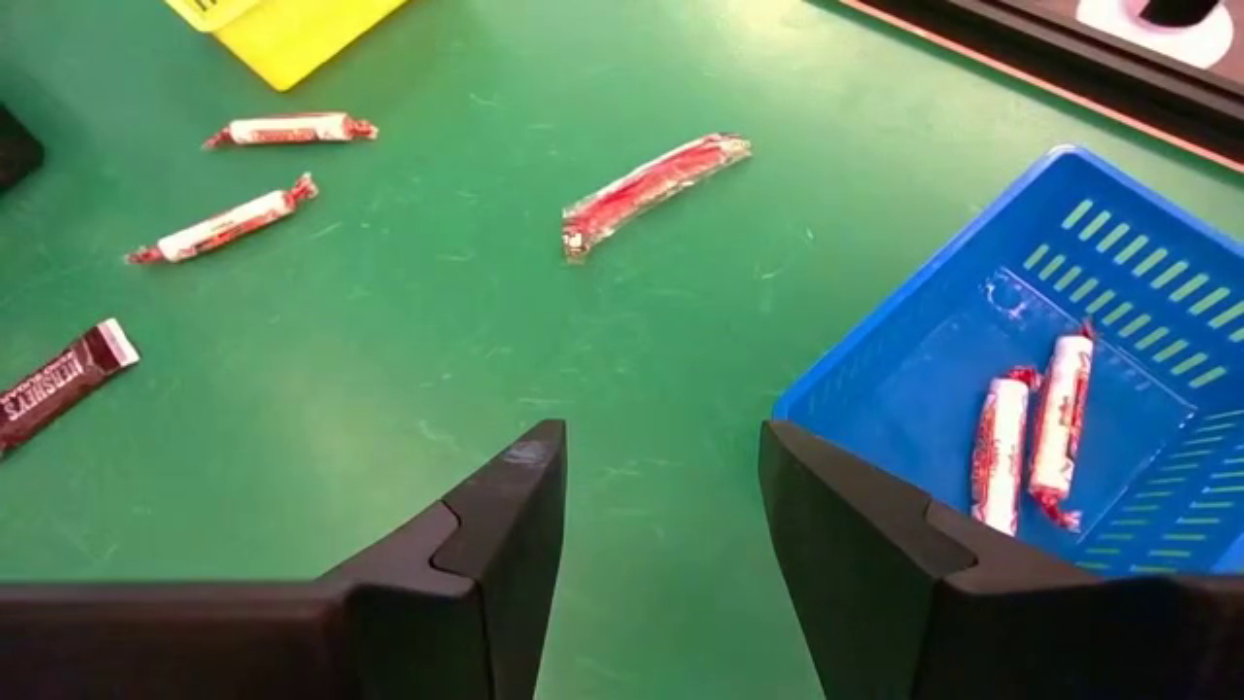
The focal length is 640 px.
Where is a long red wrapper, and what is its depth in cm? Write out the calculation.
Location: (652, 189)
Opposite edges: (562, 240), (737, 134)
Apparent span = sqrt((737 - 562)^2 + (240 - 134)^2) = 205 px
Actual span ≈ 10.0 cm
Distance from the camera = focal length * actual span / apparent span = 640 * 10.0 / 205 = 31.2 cm
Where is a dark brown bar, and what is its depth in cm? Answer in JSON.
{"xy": [59, 384], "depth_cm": 28.6}
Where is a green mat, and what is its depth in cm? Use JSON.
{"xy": [389, 370], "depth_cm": 28.0}
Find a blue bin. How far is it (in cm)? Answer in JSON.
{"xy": [1108, 273], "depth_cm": 23.7}
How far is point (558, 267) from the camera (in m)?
0.294
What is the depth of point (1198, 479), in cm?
20.8
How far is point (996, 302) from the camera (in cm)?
26.3
